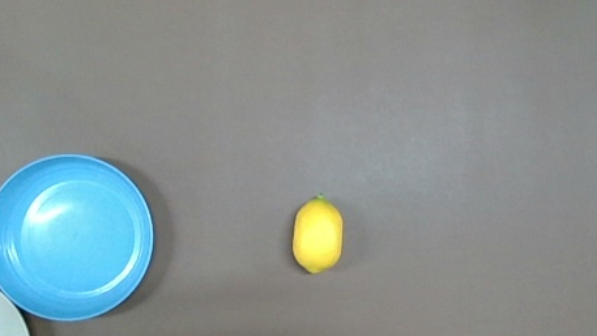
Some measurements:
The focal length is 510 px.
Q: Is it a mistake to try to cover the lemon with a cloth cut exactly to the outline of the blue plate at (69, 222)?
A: no
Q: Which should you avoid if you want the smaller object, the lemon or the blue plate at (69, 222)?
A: the blue plate
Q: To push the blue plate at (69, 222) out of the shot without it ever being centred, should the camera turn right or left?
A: right
